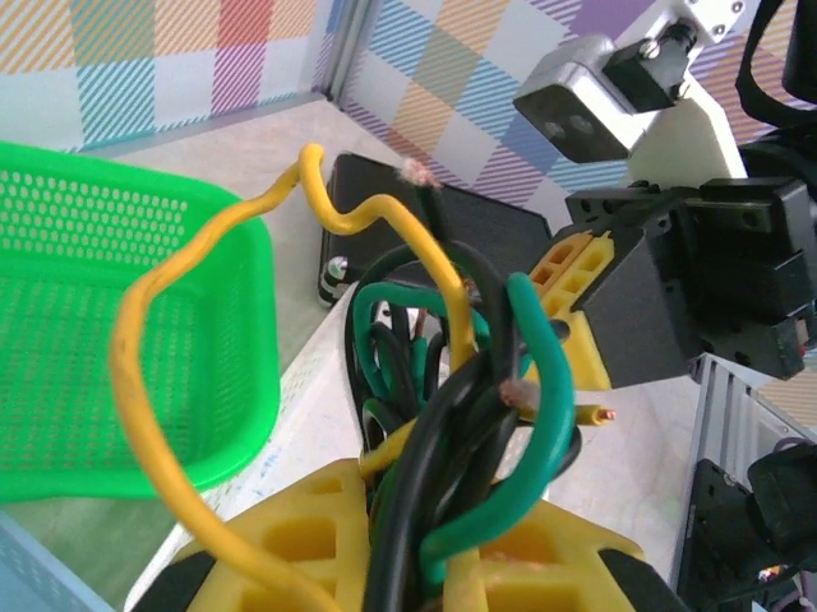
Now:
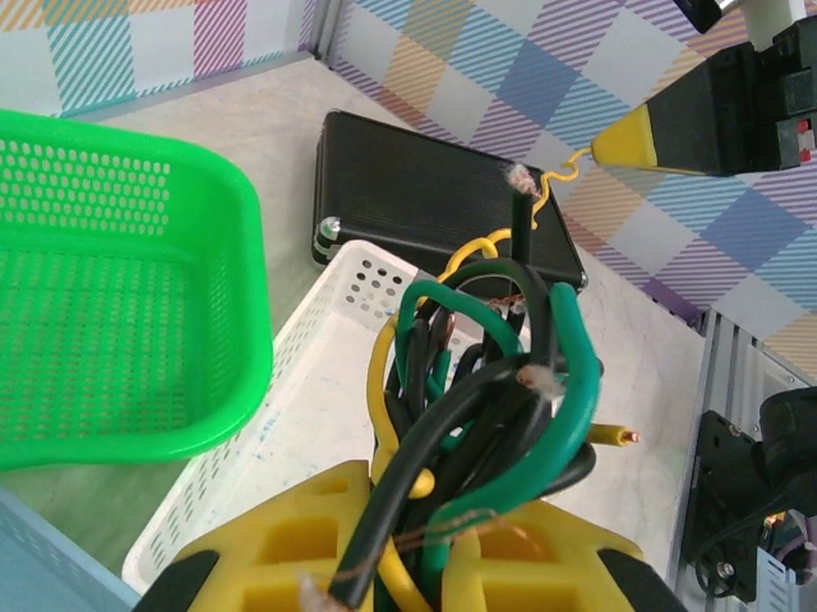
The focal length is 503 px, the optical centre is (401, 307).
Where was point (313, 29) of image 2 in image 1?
[326, 72]
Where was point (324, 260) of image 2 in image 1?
[331, 299]
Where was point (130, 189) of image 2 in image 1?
[146, 224]
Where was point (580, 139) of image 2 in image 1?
[579, 187]
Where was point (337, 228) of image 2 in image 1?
[344, 268]
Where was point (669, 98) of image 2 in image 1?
moved
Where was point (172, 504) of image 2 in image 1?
[177, 540]
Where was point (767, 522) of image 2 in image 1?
[762, 575]
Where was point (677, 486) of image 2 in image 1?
[672, 534]
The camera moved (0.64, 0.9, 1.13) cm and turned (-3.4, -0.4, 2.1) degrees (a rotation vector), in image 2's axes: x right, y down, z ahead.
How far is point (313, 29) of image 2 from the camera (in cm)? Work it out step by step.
Match in image 1: (326, 72)
Lens distortion: small
Without the rotation = (326, 72) rotated by (3.4, 0.4, -2.1) degrees = (318, 38)
Shift in y = 38 - 29 = 9 px, too small to triangulate
Estimated depth ≈ 79.0 cm
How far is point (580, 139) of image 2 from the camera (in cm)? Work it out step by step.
Match in image 1: (579, 187)
Lens distortion: small
Without the rotation = (579, 187) rotated by (3.4, 0.4, -2.1) degrees = (581, 148)
Shift in y = 148 - 139 = 9 px, too small to triangulate
Estimated depth ≈ 70.7 cm
